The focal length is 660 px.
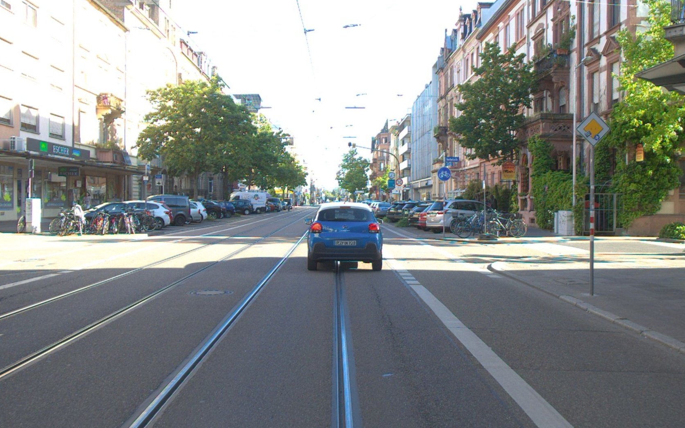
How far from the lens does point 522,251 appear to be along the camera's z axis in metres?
20.9

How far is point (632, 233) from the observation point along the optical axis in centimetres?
2846

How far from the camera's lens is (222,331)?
26.6 feet

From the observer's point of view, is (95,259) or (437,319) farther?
(95,259)

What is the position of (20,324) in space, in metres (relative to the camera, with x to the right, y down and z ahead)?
(-3.98, 1.31, 8.25)

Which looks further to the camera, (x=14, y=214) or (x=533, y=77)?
(x=533, y=77)

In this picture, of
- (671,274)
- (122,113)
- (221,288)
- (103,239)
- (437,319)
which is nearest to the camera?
(437,319)

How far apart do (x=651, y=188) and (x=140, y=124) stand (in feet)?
141

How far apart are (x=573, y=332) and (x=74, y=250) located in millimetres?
16631

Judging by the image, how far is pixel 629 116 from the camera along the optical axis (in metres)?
26.2

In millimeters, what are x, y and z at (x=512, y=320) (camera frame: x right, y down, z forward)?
(2253, 1344, 8718)

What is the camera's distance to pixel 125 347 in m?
7.02

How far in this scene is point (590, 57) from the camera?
89.7 ft

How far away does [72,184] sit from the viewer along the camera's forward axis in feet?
142

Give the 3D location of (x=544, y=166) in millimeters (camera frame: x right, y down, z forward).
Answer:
(10431, -2324, 33812)

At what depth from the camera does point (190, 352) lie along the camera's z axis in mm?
6760

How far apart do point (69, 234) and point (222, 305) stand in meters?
20.6

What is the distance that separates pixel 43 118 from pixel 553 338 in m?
37.7

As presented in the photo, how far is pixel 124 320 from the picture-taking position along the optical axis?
862cm

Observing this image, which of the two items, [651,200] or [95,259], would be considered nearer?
[95,259]

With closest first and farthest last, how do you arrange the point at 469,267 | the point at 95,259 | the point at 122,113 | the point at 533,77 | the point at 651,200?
the point at 469,267 → the point at 95,259 → the point at 651,200 → the point at 533,77 → the point at 122,113

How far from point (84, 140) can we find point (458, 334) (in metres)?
43.0

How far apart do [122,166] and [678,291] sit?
44.9 m
